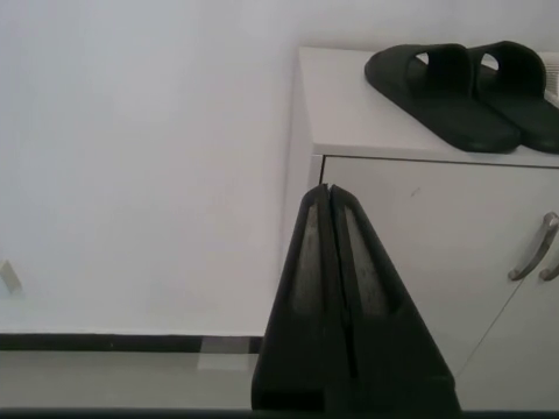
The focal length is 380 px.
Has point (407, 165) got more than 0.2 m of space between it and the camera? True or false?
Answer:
true
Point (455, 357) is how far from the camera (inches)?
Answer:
19.0
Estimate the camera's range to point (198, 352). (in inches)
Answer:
34.7
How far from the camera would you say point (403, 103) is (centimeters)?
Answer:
33.6
